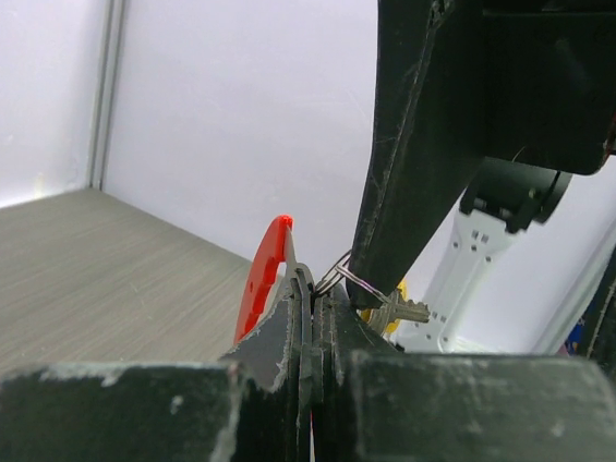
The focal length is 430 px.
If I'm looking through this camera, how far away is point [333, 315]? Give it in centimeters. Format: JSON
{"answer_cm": 10.7}
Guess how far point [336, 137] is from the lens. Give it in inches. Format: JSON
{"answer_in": 31.2}
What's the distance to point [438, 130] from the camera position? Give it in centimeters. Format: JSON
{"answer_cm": 11.3}
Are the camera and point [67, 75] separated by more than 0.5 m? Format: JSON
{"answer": true}
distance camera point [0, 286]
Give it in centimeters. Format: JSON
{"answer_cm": 60.6}
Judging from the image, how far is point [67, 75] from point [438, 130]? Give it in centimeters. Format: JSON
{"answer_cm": 91.8}
